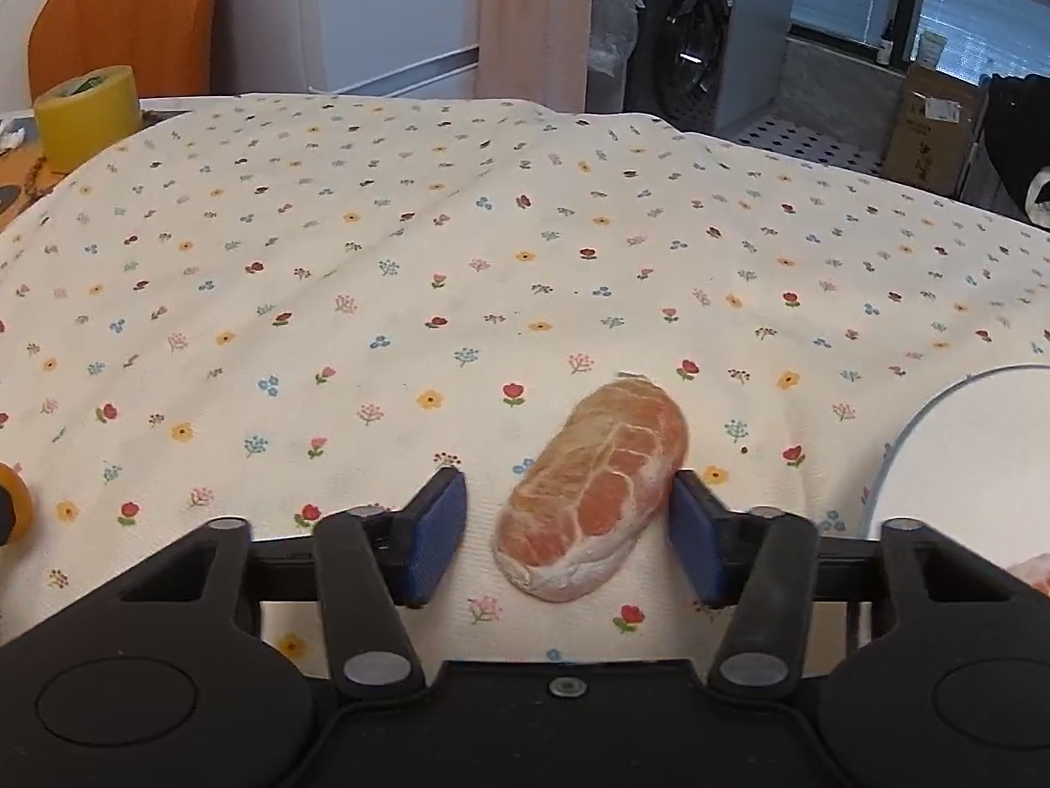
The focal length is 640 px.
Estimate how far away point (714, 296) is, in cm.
24.2
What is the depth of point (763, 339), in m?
0.226
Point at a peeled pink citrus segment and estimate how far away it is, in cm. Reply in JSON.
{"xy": [593, 495], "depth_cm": 13.3}
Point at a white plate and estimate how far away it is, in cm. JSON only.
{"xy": [1022, 452], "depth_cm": 15.5}
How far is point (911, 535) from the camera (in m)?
0.083
